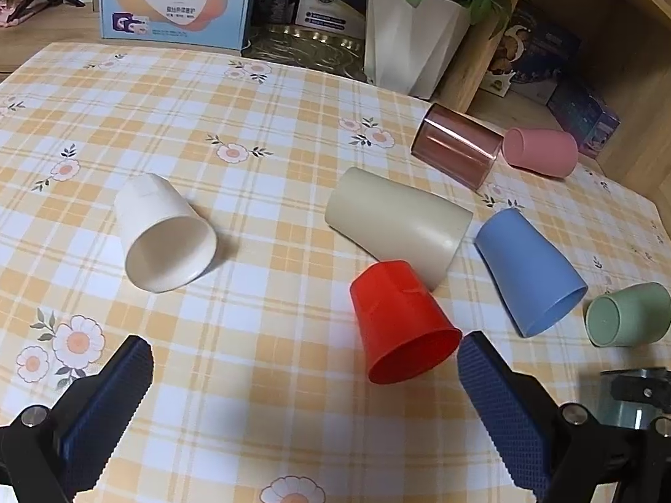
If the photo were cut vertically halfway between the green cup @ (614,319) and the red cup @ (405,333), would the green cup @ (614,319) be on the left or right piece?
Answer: Right.
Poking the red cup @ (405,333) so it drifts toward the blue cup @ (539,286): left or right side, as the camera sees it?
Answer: Left.
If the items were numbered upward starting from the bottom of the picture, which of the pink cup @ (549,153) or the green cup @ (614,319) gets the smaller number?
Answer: The green cup.
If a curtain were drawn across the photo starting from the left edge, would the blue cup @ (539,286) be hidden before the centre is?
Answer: No.
